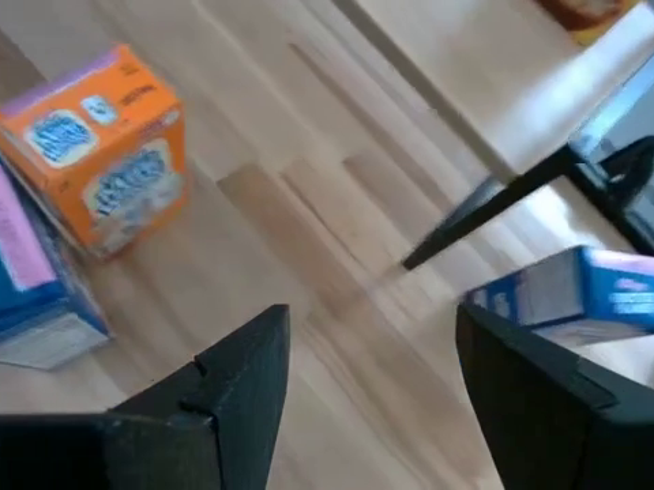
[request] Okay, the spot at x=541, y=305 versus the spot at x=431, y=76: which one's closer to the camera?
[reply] the spot at x=431, y=76
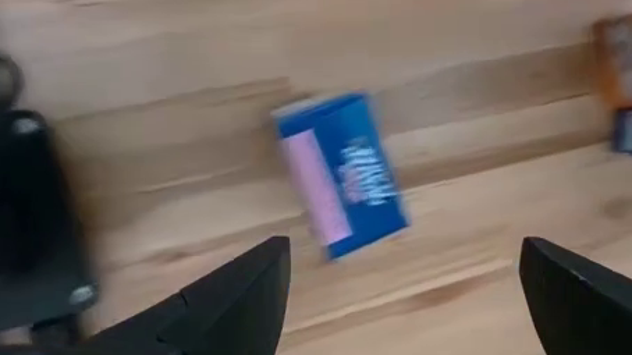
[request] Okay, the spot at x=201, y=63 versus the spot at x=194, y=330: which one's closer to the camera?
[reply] the spot at x=194, y=330
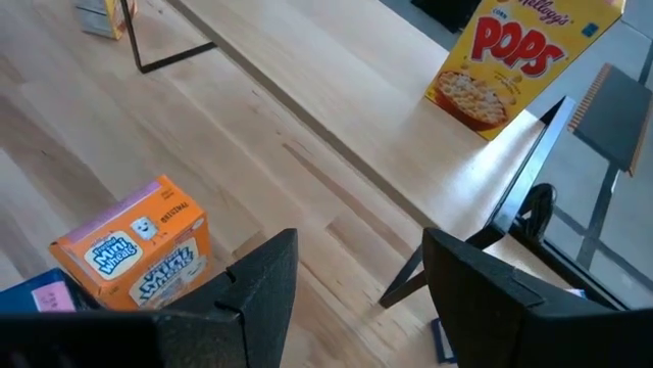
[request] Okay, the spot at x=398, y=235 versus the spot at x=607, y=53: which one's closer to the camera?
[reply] the spot at x=398, y=235
